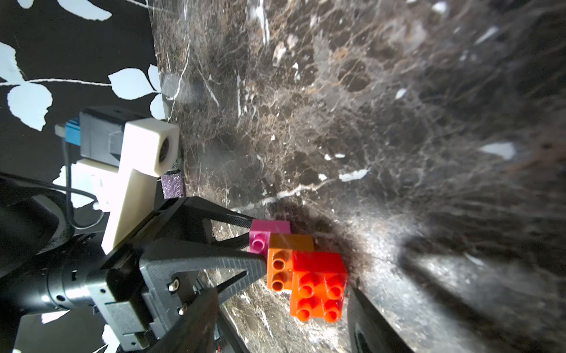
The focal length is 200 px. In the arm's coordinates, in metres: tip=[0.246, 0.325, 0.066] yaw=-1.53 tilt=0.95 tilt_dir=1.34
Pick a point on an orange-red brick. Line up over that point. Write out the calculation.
Orange-red brick: at (317, 284)
Spot straight below the gripper: (326, 267)
Gap right in the image ~ -0.001 m
Gap up in the image ~ -0.009 m
Image right, in the arm's axes = (cos(yaw), sin(yaw)) = (cos(-1.53), sin(-1.53)) = (0.041, -0.999)
Image up, in the arm's axes = (-sin(yaw), cos(yaw)) = (0.999, 0.041)
Move = gap right * image right + gap up * image up = -0.001 * (0.041, -0.999) + (-0.009) * (0.999, 0.041) = (-0.009, 0.001) m
New position = tip + move = (0.246, 0.325) + (-0.009, 0.001) = (0.237, 0.326) m
Length of the move = sqrt((-0.009)**2 + 0.001**2) = 0.009 m
Lined up before moving (within 0.02 m)? 0.009 < 0.02, so yes
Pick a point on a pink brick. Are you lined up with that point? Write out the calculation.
Pink brick: at (269, 228)
Spot straight below the gripper: (326, 267)
Gap right in the image ~ -0.054 m
Gap up in the image ~ 0.002 m
Image right, in the arm's axes = (cos(yaw), sin(yaw)) = (cos(-1.53), sin(-1.53)) = (0.041, -0.999)
Image up, in the arm's axes = (-sin(yaw), cos(yaw)) = (0.999, 0.041)
Move = gap right * image right + gap up * image up = -0.054 * (0.041, -0.999) + 0.002 * (0.999, 0.041) = (0.000, 0.054) m
New position = tip + move = (0.246, 0.325) + (0.000, 0.054) = (0.246, 0.379) m
Length of the move = sqrt(0.000**2 + 0.054**2) = 0.054 m
Lined up (within 0.02 m)? 0.054 >= 0.02, so no
